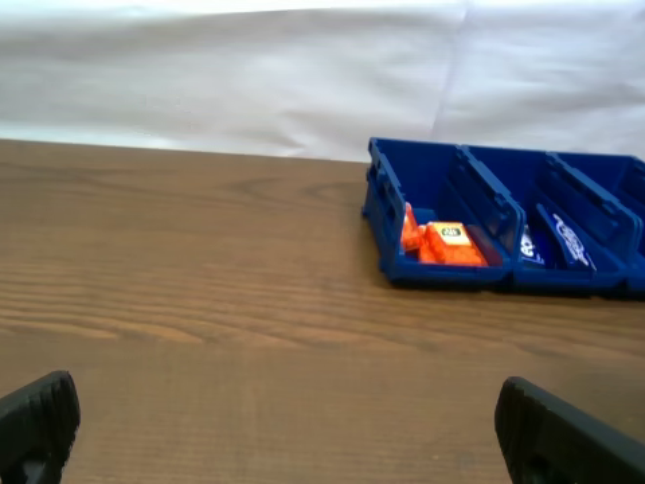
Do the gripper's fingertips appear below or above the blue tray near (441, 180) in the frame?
Below.
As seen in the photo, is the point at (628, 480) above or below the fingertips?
Below.
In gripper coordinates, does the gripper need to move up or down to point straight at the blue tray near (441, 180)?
Down.
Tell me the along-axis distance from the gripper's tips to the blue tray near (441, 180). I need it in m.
0.397m.
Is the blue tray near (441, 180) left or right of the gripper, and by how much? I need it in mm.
154mm to the right.
